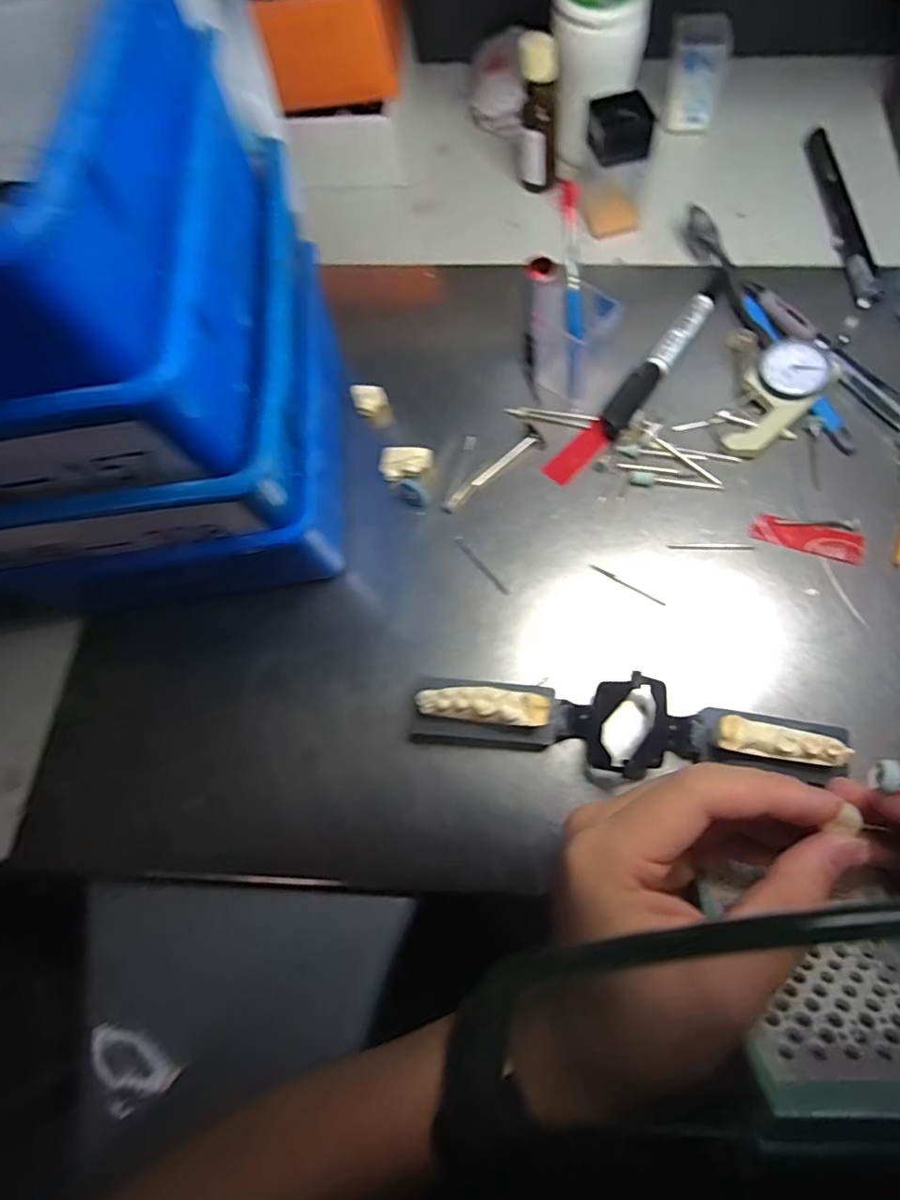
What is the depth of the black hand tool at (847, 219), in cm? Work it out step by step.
Edges: (810, 132), (873, 307)
Real size across the line of sight ≈ 11.9 cm
Size in the image = sqrt((873 - 810)^2 + (307 - 132)^2) = 186 px
Focal length ≈ 550 px
Distance from the camera = focal length * real size / size in the image = 550 * 11.9 / 186 = 35.2 cm
